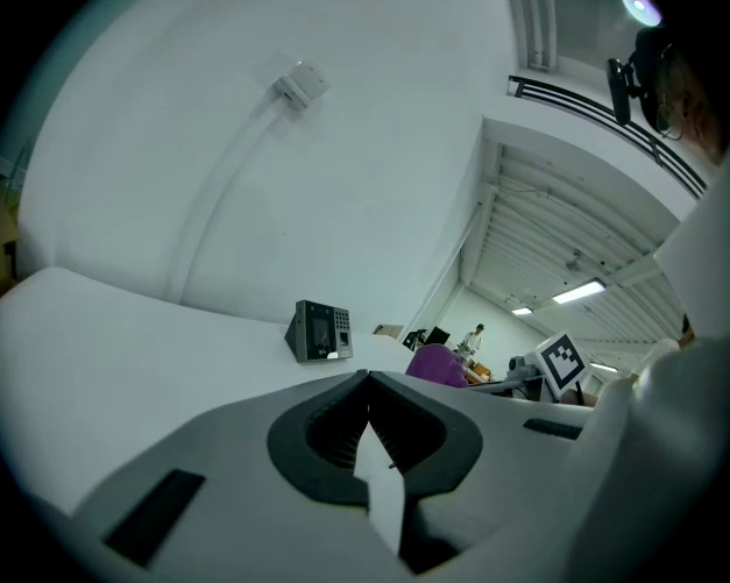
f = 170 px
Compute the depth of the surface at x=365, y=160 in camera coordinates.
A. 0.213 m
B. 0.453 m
B. 0.453 m
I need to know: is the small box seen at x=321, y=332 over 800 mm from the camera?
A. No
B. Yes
A. No
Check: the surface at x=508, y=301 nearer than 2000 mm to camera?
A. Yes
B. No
B. No
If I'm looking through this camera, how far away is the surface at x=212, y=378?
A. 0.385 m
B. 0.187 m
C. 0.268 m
B. 0.187 m
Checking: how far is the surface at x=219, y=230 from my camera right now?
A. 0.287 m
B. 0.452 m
A. 0.287 m
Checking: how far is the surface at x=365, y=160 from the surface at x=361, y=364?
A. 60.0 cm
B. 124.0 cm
A. 60.0 cm
